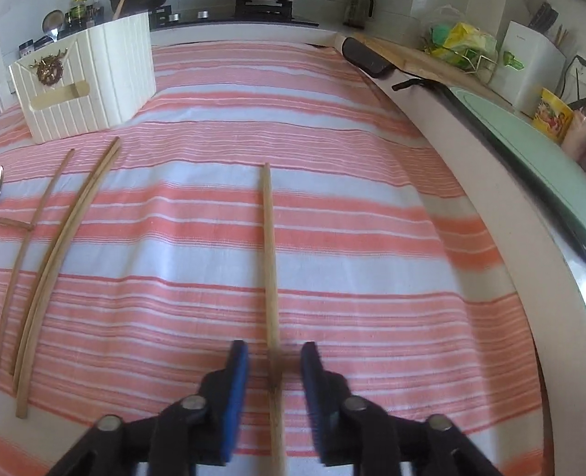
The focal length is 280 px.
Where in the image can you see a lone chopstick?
[273, 324]

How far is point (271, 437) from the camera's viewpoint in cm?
9.7

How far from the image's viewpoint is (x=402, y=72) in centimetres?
31.4

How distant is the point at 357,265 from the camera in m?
0.16

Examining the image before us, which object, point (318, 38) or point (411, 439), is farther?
point (318, 38)

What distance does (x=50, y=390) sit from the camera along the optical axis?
0.09m

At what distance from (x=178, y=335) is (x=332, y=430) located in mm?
88

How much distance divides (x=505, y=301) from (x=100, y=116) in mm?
405

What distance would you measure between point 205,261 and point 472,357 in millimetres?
163

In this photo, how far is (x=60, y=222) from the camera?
159 mm

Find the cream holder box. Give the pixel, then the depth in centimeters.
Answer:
[84,89], 20.6 centimeters

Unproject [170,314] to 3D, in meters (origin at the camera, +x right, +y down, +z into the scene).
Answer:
(-0.061, 0.037, 0.128)

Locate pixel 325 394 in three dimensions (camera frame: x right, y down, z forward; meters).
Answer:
(0.011, 0.049, 0.079)

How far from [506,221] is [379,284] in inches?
4.73

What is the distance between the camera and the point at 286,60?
1.494 ft

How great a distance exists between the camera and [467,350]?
0.426 ft

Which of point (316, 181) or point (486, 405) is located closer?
point (486, 405)

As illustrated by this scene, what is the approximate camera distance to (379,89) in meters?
0.41

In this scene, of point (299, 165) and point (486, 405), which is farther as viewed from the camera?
point (299, 165)
